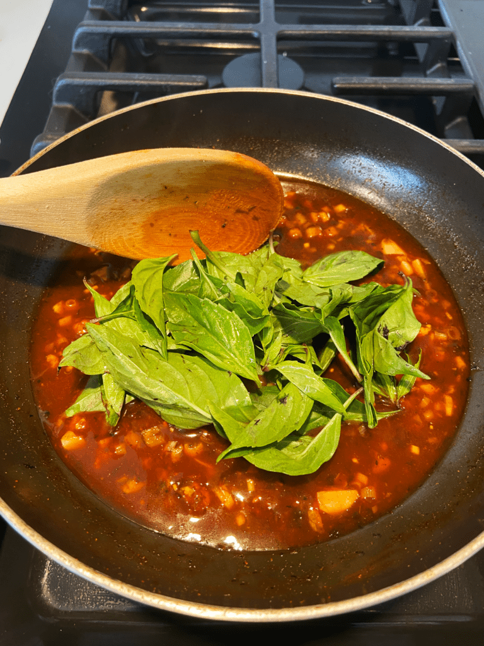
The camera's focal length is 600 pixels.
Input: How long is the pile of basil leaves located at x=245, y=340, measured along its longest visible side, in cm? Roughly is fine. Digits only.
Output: 19
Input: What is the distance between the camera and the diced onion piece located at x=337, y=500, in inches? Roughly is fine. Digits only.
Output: 12
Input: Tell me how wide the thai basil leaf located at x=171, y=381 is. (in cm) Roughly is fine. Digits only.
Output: 3
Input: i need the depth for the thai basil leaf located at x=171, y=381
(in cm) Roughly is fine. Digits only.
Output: 31
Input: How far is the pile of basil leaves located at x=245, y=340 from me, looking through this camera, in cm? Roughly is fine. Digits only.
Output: 31
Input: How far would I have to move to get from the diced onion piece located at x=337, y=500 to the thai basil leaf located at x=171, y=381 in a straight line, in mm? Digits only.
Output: 106
